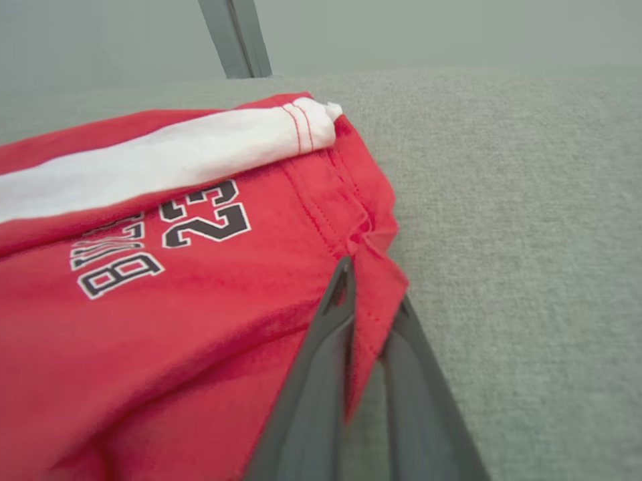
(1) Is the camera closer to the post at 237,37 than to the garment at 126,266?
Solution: no
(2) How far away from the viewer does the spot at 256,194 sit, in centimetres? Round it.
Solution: 14 centimetres
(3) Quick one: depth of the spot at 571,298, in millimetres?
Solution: 100 millimetres
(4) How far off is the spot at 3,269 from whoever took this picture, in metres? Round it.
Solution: 0.12 metres
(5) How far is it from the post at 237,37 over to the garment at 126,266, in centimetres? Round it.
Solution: 49 centimetres
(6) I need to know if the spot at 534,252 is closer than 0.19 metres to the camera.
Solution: yes
